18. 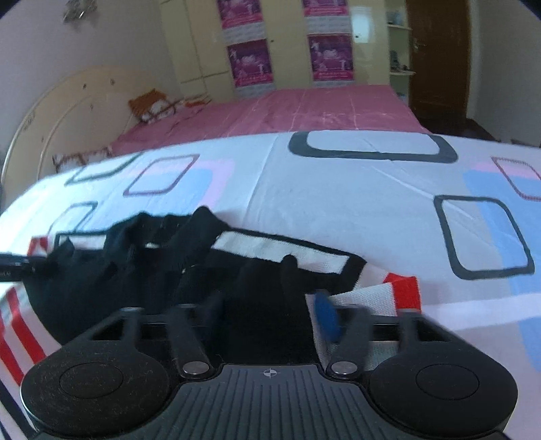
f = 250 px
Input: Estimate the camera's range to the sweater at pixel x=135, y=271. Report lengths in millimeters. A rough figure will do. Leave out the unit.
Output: 211
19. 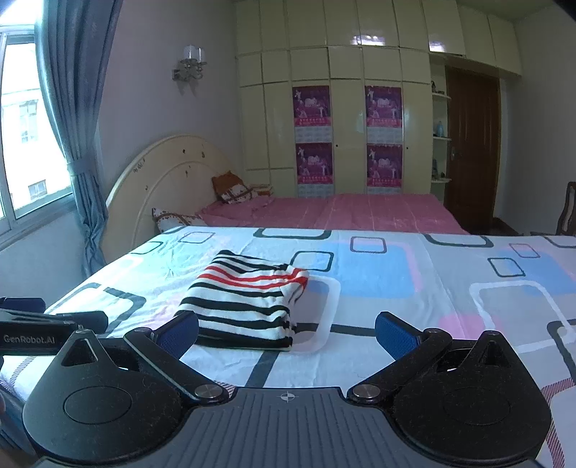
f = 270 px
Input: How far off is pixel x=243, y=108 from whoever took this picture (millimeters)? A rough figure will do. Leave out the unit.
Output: 2601
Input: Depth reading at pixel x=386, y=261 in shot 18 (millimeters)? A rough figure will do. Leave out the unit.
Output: 186
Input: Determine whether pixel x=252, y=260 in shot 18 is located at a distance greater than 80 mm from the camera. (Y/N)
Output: Y
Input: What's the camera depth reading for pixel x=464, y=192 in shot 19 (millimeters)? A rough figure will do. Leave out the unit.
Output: 2922
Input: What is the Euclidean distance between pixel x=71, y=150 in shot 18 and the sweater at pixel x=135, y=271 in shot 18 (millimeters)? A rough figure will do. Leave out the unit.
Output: 1479
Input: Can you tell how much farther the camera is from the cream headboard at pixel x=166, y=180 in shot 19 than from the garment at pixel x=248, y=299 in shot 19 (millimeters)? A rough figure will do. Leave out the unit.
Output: 1072
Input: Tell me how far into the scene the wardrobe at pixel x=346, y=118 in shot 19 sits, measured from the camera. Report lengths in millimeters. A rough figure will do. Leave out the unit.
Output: 2497
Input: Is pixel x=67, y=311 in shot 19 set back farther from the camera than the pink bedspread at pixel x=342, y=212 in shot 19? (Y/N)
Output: N
